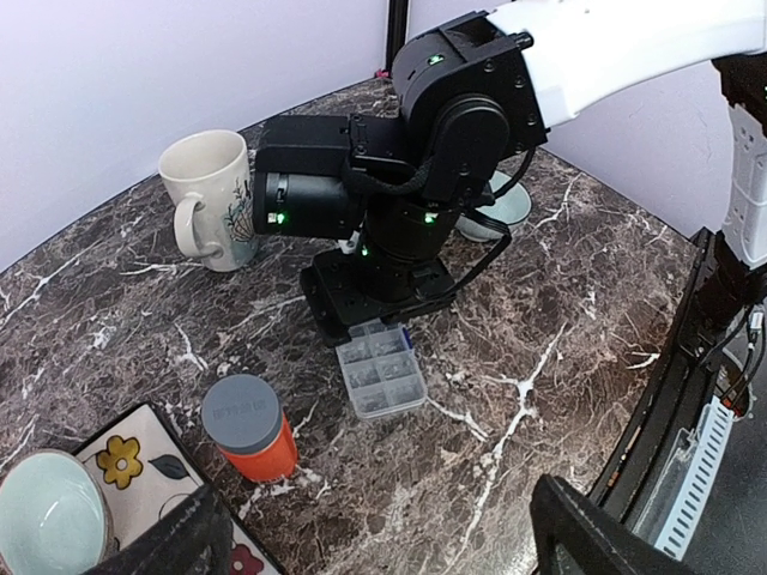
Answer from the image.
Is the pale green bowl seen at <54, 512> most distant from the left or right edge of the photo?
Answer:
right
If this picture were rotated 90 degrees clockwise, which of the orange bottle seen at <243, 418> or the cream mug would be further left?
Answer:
the orange bottle
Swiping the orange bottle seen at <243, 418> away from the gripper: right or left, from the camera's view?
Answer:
left
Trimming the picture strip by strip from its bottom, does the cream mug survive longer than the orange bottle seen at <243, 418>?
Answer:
yes
